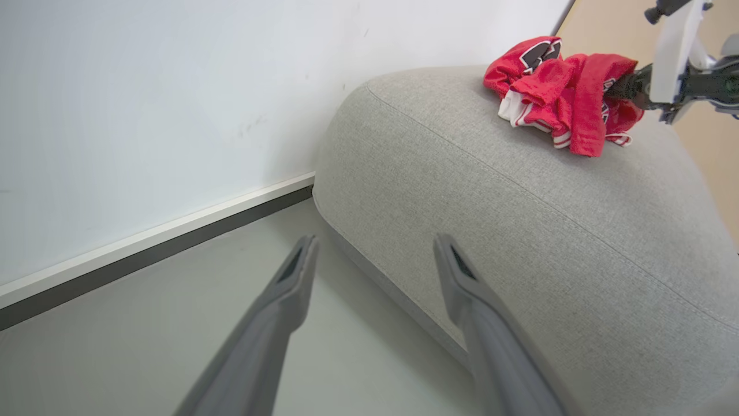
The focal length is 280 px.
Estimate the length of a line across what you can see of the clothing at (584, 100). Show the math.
Physical size ≈ 19.1 cm
Edge pixels: (486, 71), (640, 117)
Size in the image = √((640 - 486)² + (117 - 71)²) = 161 px
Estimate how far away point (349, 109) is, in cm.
39.4
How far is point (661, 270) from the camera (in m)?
0.248
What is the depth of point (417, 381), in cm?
44.2
